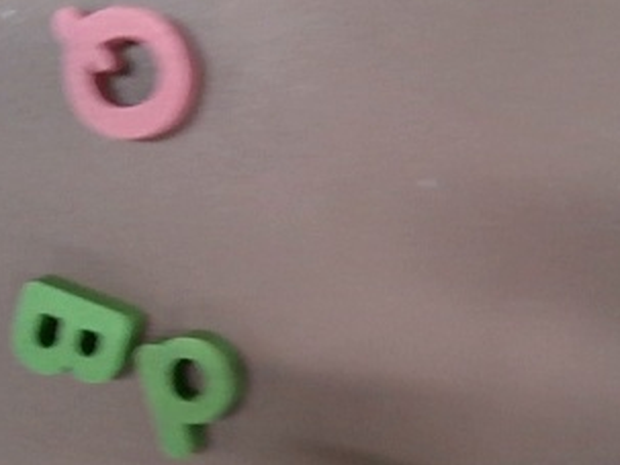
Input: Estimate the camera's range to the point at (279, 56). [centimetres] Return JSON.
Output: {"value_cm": 20.4}
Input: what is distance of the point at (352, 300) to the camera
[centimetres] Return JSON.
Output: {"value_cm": 20.8}
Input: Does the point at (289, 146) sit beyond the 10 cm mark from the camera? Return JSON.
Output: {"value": true}
